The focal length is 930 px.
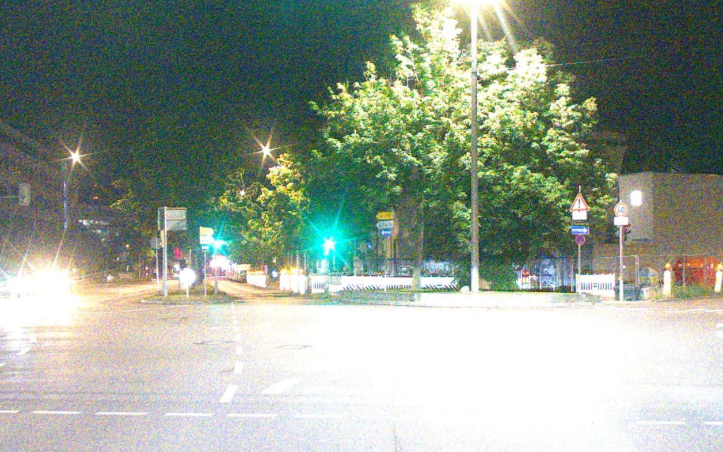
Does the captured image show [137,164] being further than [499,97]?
Yes

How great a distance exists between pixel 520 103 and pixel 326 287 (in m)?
13.9

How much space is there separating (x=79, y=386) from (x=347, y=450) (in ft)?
18.3

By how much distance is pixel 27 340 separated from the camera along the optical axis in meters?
20.6

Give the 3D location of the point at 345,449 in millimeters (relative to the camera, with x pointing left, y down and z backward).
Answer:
(133, 1783, -7741)

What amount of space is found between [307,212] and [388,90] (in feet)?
52.1

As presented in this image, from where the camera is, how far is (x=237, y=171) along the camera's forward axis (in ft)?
205

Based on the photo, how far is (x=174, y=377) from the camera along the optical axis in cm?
1315

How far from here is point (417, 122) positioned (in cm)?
3920

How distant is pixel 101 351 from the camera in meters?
17.5

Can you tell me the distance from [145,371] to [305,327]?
9.96 meters

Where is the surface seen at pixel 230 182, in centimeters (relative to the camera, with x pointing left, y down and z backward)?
(819, -257, -5884)

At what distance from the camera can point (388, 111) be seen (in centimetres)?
3979

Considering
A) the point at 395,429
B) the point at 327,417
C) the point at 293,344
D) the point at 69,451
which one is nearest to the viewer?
the point at 69,451

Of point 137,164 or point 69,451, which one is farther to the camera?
point 137,164

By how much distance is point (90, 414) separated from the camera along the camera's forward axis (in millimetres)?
9818

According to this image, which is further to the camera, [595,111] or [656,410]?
[595,111]

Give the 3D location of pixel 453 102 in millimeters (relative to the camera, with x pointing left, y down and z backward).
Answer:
(-4108, -5233, -41508)

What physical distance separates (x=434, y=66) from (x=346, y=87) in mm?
4291

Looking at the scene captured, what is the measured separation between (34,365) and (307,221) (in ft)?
138

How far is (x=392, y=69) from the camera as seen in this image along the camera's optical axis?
140 feet

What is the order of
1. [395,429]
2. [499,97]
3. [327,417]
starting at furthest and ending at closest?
[499,97], [327,417], [395,429]

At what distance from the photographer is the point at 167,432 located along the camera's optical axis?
8750 millimetres
